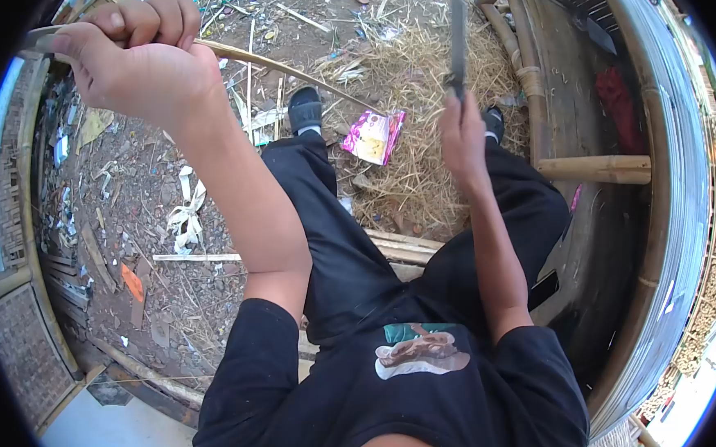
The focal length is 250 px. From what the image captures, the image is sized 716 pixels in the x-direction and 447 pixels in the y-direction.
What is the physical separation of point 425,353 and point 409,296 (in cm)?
17.1

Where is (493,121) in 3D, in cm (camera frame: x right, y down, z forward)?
(46.1, -35.0, 71.5)

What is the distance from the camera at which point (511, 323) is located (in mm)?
273

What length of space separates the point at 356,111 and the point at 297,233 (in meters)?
0.64

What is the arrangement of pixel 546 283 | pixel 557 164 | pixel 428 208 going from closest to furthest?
pixel 557 164, pixel 546 283, pixel 428 208

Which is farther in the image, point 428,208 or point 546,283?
point 428,208

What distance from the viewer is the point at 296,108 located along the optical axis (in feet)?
2.27

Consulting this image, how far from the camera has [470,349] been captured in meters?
0.27

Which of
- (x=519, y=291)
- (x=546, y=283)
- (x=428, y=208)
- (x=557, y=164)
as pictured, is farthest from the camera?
(x=428, y=208)

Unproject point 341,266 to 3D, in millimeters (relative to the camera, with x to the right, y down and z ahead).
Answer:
(-26, 68, 388)

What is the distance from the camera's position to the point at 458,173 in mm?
313

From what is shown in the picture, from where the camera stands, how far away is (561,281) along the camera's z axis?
0.59 meters

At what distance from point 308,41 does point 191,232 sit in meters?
0.84

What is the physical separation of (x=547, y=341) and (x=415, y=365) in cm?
17.8

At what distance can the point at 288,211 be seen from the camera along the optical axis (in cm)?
25.5

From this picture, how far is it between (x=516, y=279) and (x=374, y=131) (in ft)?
2.08

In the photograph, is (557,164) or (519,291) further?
(557,164)

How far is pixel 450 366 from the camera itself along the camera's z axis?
23.2 cm

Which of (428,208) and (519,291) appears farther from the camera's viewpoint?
(428,208)

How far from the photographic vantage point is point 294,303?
27.8cm

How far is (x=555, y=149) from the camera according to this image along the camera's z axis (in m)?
0.54

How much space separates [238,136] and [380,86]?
74.6 centimetres

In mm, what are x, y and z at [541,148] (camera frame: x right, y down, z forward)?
(518, -216, 550)
